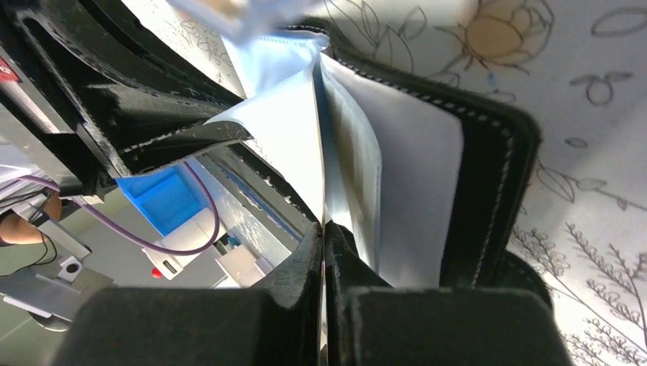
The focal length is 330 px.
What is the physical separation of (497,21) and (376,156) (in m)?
0.056

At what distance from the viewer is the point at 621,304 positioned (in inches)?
3.82

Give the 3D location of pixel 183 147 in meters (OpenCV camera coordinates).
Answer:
(-0.083, -0.023, 0.190)

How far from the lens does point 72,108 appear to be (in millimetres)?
130

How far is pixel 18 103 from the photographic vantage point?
11.7 cm

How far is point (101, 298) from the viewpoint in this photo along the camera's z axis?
3.3 cm

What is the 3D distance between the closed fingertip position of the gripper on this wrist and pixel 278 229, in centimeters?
20.4

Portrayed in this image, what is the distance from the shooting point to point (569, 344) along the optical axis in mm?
125

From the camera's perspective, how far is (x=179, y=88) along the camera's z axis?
156 mm

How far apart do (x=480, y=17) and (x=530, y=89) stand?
0.021m

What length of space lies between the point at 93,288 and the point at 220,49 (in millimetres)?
922

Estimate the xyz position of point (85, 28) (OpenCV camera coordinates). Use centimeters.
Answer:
(-8.7, -5.7, 11.8)

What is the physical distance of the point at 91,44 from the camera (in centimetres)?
11.8

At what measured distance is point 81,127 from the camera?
0.451 feet

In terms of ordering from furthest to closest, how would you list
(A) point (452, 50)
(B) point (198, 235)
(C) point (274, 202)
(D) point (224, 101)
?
(B) point (198, 235)
(C) point (274, 202)
(D) point (224, 101)
(A) point (452, 50)

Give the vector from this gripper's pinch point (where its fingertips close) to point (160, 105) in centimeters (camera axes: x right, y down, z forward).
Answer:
(-8.0, -5.8, 1.0)

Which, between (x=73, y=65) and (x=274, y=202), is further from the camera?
(x=274, y=202)

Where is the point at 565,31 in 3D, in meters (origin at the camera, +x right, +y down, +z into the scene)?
(0.049, -0.032, 0.067)

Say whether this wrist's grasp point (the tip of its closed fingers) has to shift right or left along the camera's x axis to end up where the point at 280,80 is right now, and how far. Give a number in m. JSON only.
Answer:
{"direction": "left", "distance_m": 0.020}

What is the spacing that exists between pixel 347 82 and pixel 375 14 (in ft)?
0.074

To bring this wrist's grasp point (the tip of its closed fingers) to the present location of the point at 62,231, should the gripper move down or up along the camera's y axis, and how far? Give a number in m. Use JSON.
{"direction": "down", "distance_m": 0.088}

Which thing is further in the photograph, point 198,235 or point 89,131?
point 198,235

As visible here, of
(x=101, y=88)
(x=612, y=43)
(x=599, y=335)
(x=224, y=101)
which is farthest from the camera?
(x=224, y=101)

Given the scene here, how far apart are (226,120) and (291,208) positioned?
0.119 meters

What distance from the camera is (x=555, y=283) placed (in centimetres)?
11.1

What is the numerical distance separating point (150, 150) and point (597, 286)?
20.3cm

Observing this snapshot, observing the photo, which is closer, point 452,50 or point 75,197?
point 452,50
